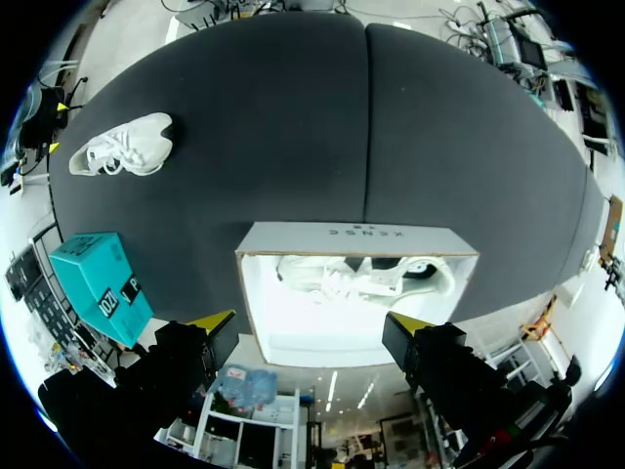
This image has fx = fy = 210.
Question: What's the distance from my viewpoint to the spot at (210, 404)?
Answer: 175.9 cm

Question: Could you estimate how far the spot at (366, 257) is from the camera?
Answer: 26.9 cm

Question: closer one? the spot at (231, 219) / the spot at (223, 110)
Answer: the spot at (223, 110)

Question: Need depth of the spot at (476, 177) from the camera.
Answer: 29.7 cm

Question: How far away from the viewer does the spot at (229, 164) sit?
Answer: 30.2 cm

